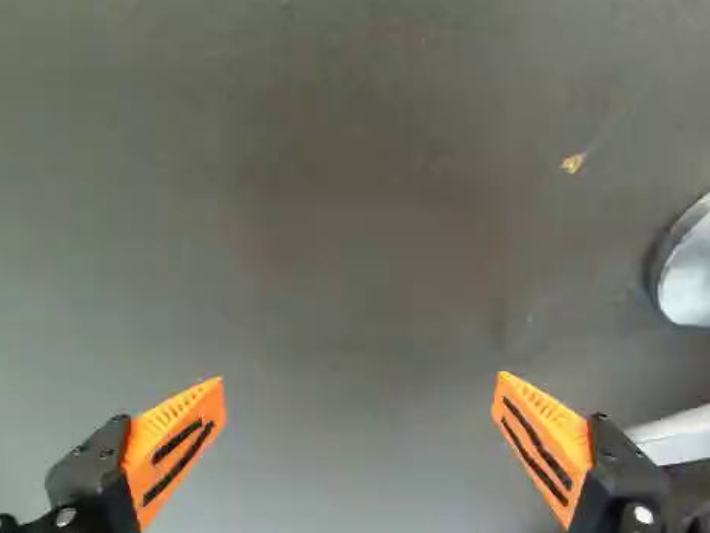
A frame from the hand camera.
Pixel (422, 519) appears at a camera distance of 33.3 centimeters.
From the lens, pixel (123, 188) is about 15.4 centimeters away.
The depth at pixel (679, 164) is 13.7 centimeters.
Of pixel (549, 40) and pixel (71, 190), the camera is farther from pixel (71, 190).
